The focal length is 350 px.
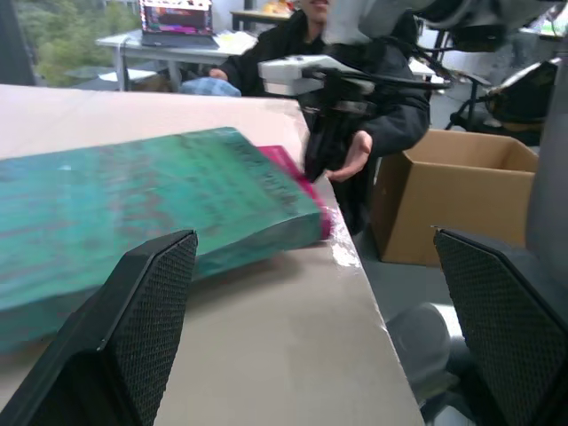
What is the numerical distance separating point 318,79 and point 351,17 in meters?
0.058

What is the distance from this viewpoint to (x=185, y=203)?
0.812 feet

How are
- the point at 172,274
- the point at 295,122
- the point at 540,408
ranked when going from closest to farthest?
the point at 540,408
the point at 172,274
the point at 295,122

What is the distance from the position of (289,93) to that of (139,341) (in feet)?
0.832

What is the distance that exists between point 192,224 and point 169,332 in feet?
0.505

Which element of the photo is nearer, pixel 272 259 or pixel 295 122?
pixel 272 259

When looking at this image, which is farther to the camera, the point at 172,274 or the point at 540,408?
the point at 172,274

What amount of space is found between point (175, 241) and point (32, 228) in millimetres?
185

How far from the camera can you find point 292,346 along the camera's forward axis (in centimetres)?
21.5

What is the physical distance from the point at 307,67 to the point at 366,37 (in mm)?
69

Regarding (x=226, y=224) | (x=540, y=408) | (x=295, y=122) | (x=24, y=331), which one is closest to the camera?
(x=540, y=408)

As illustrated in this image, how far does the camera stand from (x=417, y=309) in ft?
1.288

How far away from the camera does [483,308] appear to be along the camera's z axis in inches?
3.09

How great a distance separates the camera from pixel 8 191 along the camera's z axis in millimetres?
249

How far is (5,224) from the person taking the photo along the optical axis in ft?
0.717

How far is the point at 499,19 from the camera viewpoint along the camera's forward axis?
28.3 centimetres

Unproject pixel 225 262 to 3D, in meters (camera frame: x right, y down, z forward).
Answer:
(-0.037, 0.030, 0.219)

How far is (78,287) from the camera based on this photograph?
179 mm

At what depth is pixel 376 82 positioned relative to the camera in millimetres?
287

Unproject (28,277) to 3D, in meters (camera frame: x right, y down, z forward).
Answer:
(-0.136, 0.033, 0.183)

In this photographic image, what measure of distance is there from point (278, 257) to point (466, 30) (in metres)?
0.250

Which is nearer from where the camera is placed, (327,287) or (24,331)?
(24,331)

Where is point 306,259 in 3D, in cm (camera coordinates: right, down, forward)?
(1.8, 3.6, 28.1)
